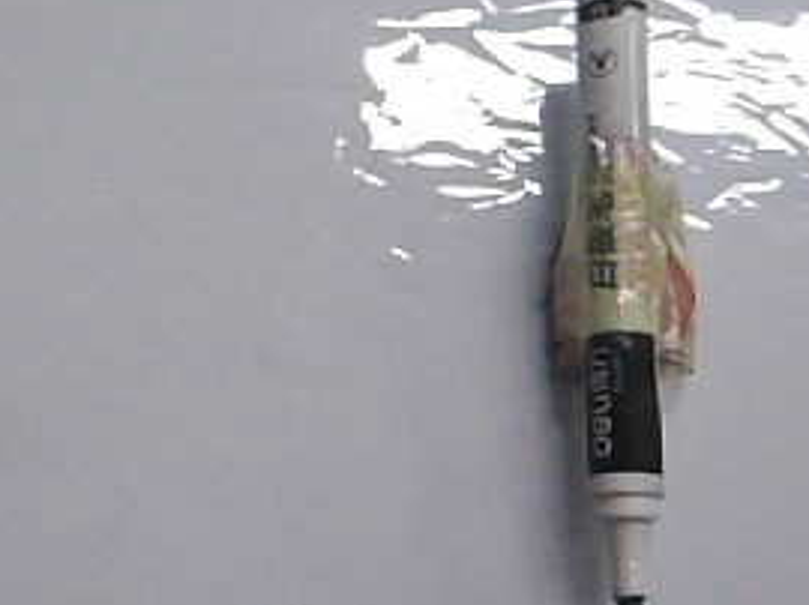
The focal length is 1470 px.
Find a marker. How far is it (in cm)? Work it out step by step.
Pixel: (612, 217)
Edges: (584, 303), (658, 301)
Apparent size = √((658 - 584)² + (303 - 301)²) = 74 px
Physical size ≈ 1.5 cm
Depth = focal length × physical size / apparent size = 1470 × 1.5 / 74 = 29.8 cm
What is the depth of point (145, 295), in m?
0.315
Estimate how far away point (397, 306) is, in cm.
31.6
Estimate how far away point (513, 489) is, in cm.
30.3
